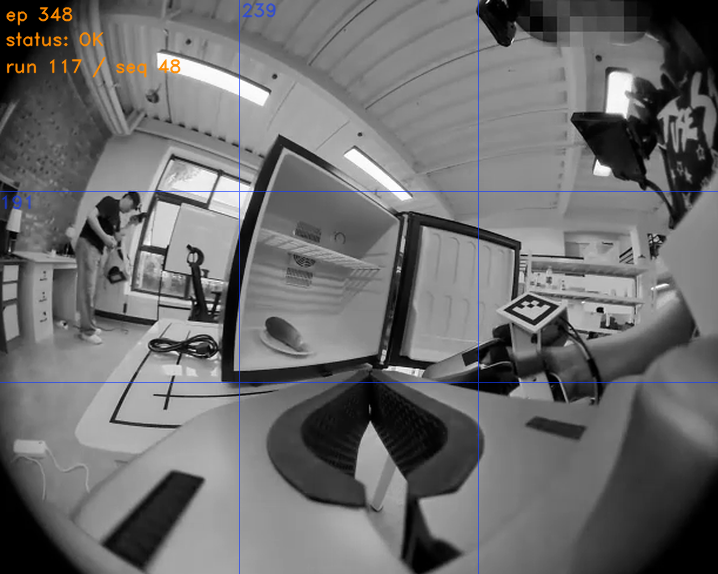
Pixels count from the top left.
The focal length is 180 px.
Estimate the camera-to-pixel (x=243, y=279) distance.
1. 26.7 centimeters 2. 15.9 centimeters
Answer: 1.
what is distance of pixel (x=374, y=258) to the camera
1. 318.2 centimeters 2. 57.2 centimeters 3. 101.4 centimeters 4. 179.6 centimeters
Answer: 2.
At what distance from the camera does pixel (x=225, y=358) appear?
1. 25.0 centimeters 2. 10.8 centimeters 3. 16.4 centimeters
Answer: 1.
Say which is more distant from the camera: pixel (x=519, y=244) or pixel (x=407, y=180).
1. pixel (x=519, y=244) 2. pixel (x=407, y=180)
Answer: 2.
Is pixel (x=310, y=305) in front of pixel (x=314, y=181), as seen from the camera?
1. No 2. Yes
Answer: 1.
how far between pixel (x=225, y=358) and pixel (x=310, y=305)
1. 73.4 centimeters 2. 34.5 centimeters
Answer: 2.
